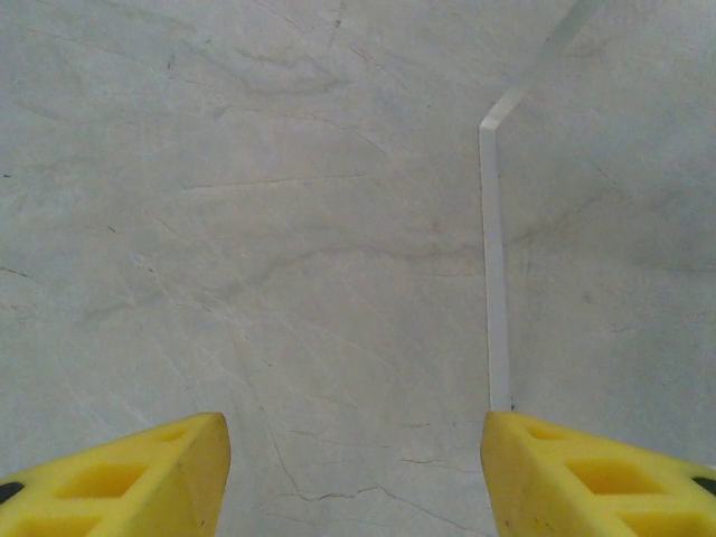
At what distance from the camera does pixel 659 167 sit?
325 mm

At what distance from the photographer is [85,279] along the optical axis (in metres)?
0.200

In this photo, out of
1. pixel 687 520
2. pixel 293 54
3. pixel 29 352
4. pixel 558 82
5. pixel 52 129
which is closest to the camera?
pixel 687 520

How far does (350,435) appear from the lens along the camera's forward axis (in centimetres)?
20.5

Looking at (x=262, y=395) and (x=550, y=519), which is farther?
(x=262, y=395)

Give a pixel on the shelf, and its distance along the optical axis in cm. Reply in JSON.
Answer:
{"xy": [493, 257], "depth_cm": 25.9}

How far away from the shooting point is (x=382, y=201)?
254 mm

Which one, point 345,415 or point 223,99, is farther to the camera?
point 223,99

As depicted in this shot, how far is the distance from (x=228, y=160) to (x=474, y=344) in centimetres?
16.6

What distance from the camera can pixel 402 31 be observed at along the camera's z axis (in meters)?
0.307

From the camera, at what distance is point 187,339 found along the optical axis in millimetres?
202

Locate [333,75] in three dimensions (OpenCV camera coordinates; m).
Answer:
(-0.011, -0.123, 0.278)

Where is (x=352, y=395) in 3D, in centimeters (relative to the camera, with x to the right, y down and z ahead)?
(0.1, 6.0, 21.2)

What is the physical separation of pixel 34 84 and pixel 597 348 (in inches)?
13.46

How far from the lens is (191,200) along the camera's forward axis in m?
0.226

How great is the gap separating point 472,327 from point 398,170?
4.00 inches

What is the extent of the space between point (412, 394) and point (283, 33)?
23.4 centimetres

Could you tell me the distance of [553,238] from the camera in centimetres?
27.6
